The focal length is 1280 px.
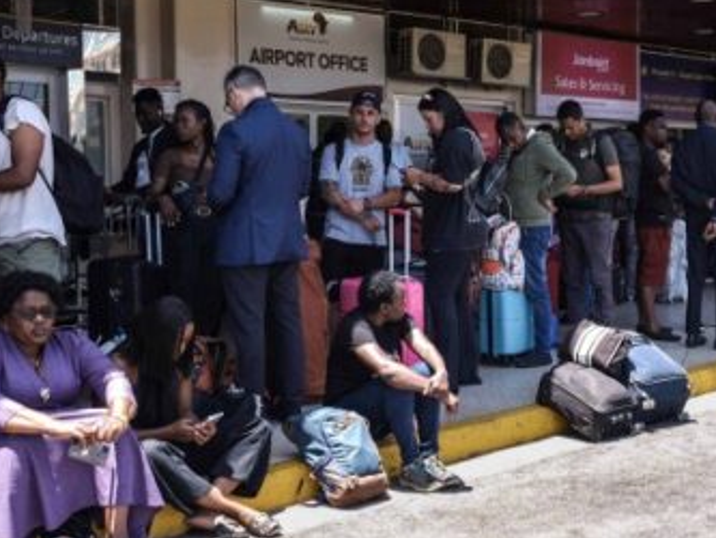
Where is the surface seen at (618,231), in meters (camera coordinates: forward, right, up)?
(12.18, 2.50, 0.37)

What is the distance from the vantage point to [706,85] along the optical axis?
17.0 metres

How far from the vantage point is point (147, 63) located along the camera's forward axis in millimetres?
10829

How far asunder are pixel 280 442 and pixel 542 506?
4.61ft

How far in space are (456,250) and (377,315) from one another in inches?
51.1

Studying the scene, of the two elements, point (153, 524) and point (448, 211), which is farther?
point (448, 211)

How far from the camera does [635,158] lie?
987cm

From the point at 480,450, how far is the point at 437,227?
1311 mm

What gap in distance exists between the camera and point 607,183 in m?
8.78

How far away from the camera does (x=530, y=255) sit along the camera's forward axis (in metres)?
8.55

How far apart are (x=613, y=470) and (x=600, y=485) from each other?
0.33 metres

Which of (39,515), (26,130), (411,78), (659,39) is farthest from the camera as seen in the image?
(659,39)

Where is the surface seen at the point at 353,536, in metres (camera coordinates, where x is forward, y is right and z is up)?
(5.29, -0.02, -1.10)

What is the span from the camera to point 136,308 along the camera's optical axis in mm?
7127

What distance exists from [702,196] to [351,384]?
4.28m

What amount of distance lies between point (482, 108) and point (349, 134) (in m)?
6.55

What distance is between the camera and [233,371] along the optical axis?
5.94 meters

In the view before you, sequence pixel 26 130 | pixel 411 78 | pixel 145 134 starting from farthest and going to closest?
1. pixel 411 78
2. pixel 145 134
3. pixel 26 130

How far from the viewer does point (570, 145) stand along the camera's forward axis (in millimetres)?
9003

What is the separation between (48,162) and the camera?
598cm

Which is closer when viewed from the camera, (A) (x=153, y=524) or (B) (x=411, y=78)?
(A) (x=153, y=524)

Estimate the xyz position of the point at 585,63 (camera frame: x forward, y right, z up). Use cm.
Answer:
(1512, 270, 244)

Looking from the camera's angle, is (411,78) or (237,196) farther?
(411,78)
